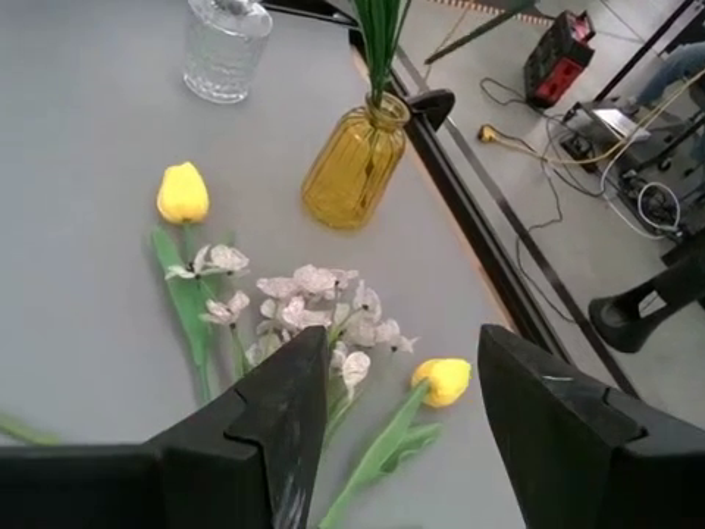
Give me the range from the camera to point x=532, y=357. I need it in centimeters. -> about 8.5 centimeters
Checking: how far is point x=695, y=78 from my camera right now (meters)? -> about 2.513 meters
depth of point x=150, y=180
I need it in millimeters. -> about 364 millimeters
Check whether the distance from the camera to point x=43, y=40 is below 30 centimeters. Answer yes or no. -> no
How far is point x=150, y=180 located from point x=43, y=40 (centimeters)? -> about 17.0 centimeters
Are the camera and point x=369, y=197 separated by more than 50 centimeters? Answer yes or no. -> no
